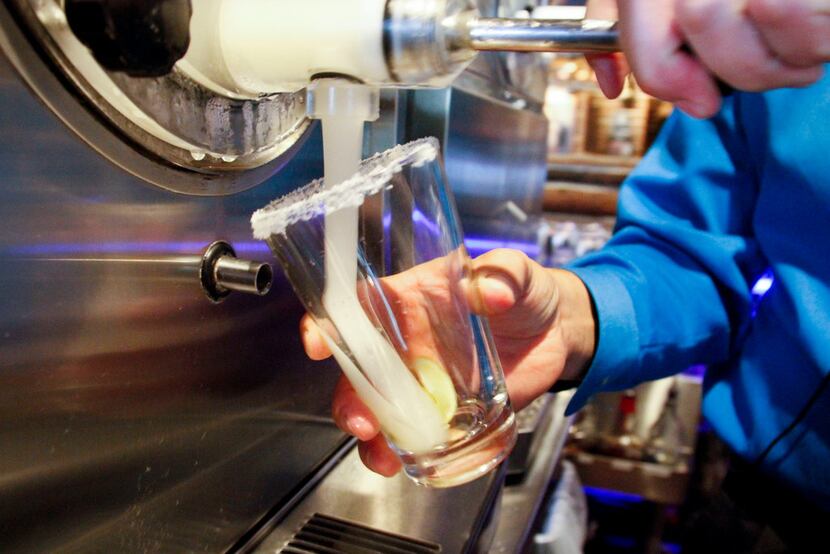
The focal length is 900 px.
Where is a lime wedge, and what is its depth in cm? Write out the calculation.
Pixel: (437, 386)
Opposite edges: (421, 358), (453, 415)
Size in the image = sqrt((453 - 421)^2 + (415 - 358)^2) = 65 px
Real size ≈ 3.1 cm
Depth = focal length * real size / size in the image = 900 * 3.1 / 65 = 42.9 cm
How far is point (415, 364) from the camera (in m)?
0.418
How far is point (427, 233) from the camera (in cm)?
41.3
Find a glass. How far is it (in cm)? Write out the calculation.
Pixel: (399, 310)
Opposite edges: (345, 181), (474, 478)
Size in the image = sqrt((474 - 345)^2 + (478 - 181)^2) = 324 px
Real size ≈ 14.8 cm
Depth = focal length * real size / size in the image = 900 * 14.8 / 324 = 41.1 cm
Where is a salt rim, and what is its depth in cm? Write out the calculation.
Pixel: (341, 191)
Opposite edges: (253, 229), (437, 145)
Size in the image = sqrt((437 - 253)^2 + (229 - 145)^2) = 202 px
Real size ≈ 8.5 cm
Depth = focal length * real size / size in the image = 900 * 8.5 / 202 = 37.9 cm
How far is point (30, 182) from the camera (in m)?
0.336
